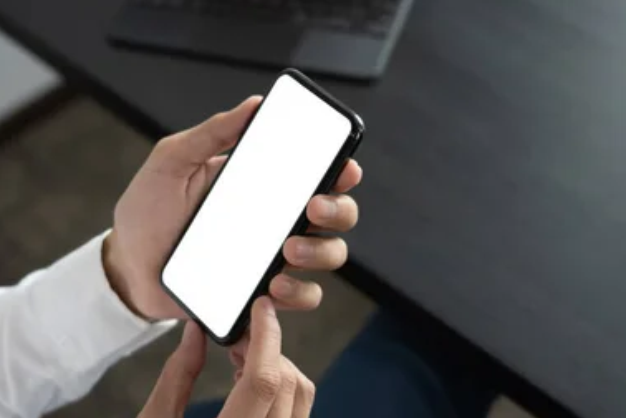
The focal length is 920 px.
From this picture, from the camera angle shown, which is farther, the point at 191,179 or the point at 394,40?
the point at 394,40

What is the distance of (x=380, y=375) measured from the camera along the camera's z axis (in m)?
0.72

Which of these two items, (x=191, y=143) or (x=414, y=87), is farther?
(x=414, y=87)

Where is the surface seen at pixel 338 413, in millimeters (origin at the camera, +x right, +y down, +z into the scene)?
(20, 157, 711)

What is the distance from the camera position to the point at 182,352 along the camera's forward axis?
54cm

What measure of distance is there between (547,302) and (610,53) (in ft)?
0.77

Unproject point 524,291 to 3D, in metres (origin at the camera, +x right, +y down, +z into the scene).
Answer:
(0.14, 0.05, 0.60)

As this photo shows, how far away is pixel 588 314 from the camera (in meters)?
0.59

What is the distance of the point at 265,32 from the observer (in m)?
0.75

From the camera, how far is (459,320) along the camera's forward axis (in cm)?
59

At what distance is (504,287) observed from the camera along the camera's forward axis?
0.60 m

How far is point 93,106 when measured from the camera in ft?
5.26

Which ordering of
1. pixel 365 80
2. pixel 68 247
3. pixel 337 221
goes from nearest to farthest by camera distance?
1. pixel 337 221
2. pixel 365 80
3. pixel 68 247

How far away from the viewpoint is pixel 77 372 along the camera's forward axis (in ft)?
2.11

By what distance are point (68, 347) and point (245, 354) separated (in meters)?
0.15

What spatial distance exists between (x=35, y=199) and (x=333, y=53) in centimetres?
88

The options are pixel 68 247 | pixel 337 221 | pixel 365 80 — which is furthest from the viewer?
pixel 68 247

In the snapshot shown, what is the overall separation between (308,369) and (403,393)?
0.54 meters

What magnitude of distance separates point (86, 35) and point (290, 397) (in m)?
0.40

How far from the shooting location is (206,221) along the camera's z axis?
59cm

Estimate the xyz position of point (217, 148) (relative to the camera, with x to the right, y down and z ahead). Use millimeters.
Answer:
(-60, -38, 579)

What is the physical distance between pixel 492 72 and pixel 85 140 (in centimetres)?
97

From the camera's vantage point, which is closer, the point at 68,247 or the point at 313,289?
the point at 313,289
